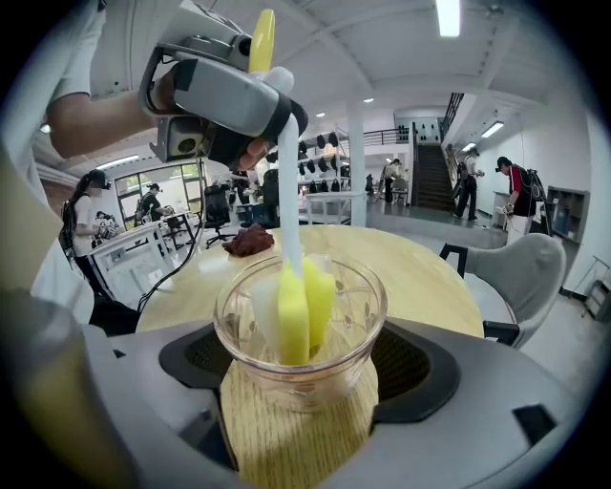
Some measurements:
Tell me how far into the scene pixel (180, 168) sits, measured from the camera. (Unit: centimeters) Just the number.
391.3
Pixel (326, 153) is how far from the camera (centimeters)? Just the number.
231.6
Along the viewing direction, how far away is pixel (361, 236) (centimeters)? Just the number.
39.0
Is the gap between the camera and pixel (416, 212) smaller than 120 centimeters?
nope
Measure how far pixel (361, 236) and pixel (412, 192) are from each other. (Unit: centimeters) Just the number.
456.8
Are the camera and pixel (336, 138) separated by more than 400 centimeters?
nope
